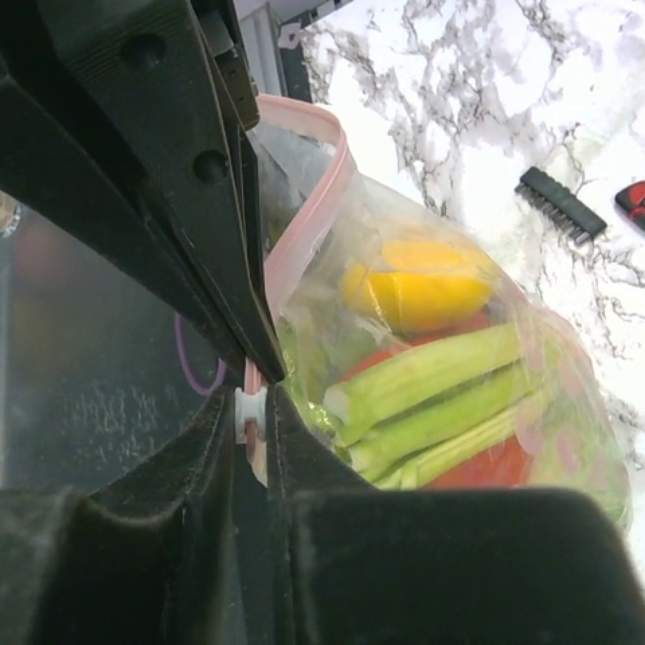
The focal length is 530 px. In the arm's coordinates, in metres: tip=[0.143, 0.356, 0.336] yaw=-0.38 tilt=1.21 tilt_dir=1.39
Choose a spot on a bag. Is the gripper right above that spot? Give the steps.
Bag: pixel (437, 379)
Spot straight below the gripper: (332, 415)
Offset right in the image: about 0.032 m
Offset up in the image: about 0.016 m
Image right, in the arm's axes = (cos(yaw), sin(yaw)) = (cos(-0.38), sin(-0.38)) = (0.929, -0.371)
Image up, in the arm's axes = (-sin(yaw), cos(yaw)) = (0.371, 0.929)
Move = offset right * image right + offset up * image up = 0.032 * (0.929, -0.371) + 0.016 * (0.371, 0.929) = (0.036, 0.003) m
Goal = tip + move = (0.143, 0.356) + (0.036, 0.003) = (0.179, 0.359) m
Distance to move = sqrt(0.036^2 + 0.003^2) = 0.036 m
Lined up (within 0.02 m)? 0.036 >= 0.02, so no
